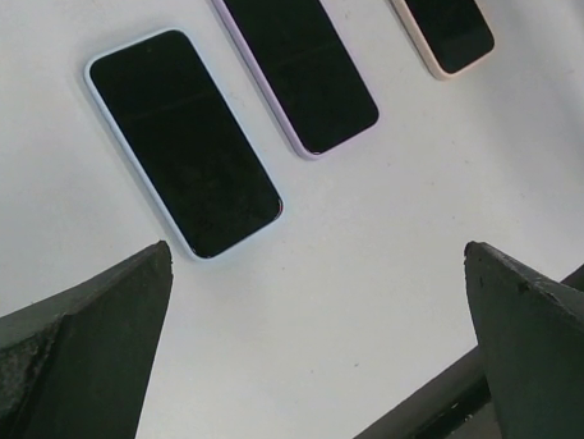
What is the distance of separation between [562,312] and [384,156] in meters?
0.31

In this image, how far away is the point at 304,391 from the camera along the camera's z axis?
350 millimetres

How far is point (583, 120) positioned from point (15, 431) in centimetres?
51.5

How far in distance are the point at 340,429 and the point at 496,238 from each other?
7.86 inches

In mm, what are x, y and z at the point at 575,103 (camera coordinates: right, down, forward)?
(273, -112, 458)

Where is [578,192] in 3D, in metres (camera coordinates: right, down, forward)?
(0.268, -0.025, 0.449)

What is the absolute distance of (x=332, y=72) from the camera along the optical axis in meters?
0.37

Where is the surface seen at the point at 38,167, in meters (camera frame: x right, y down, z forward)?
(-0.153, -0.032, 0.310)

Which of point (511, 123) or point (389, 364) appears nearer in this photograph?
point (389, 364)

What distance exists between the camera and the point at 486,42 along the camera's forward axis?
1.373ft

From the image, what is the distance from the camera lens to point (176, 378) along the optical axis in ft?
1.07

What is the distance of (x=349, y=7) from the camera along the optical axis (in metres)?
0.39

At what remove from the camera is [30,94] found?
1.024 ft

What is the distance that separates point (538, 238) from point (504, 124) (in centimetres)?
10.5

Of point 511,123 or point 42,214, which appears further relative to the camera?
point 511,123

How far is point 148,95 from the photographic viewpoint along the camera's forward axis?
0.32 m

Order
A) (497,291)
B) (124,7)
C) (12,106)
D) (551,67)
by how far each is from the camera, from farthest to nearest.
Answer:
(551,67) > (124,7) > (12,106) > (497,291)

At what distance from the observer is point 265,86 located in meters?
0.35

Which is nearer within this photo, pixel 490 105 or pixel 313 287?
pixel 313 287

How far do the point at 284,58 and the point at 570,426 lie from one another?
1.033 feet

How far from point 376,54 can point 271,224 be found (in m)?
0.16

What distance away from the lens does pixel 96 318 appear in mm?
104

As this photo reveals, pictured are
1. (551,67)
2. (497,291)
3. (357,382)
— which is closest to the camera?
(497,291)
